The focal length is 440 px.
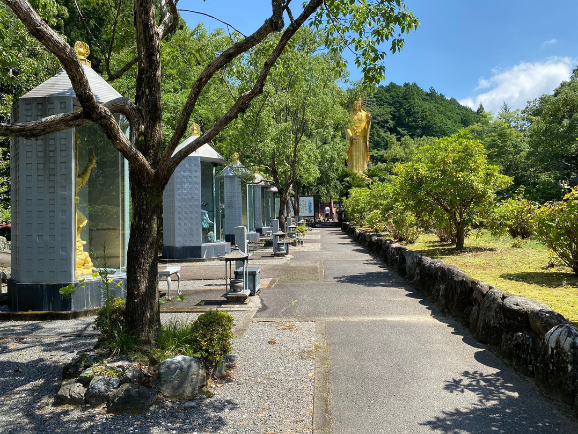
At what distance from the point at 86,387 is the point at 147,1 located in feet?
12.7

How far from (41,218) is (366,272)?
787 centimetres

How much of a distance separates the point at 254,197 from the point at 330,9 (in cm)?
2030

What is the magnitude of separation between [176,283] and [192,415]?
7.58m

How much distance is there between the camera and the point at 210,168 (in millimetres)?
16377

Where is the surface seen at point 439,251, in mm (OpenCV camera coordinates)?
(4145, 936, 12193)

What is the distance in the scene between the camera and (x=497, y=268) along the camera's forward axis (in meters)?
8.61

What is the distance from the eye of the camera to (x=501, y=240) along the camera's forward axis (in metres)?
13.3

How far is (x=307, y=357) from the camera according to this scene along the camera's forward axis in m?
5.14

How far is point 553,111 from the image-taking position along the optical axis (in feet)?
81.8

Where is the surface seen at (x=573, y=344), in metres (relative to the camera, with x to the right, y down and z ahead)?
(2.36, 1.06, 3.67)

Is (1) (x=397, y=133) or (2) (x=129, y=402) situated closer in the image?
(2) (x=129, y=402)

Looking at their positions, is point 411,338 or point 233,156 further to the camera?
point 233,156

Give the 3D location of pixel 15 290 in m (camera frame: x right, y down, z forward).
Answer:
(-4.37, 1.18, 7.09)

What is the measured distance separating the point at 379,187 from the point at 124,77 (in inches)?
498

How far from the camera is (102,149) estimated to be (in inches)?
330

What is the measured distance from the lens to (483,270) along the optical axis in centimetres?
855

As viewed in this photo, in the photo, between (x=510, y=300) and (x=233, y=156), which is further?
(x=233, y=156)

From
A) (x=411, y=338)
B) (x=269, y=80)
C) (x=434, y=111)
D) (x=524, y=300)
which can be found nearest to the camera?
(x=524, y=300)

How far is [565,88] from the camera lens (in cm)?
2574

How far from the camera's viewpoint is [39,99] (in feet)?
23.3

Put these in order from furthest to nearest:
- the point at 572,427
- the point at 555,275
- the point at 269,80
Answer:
1. the point at 269,80
2. the point at 555,275
3. the point at 572,427

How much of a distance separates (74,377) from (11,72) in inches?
388
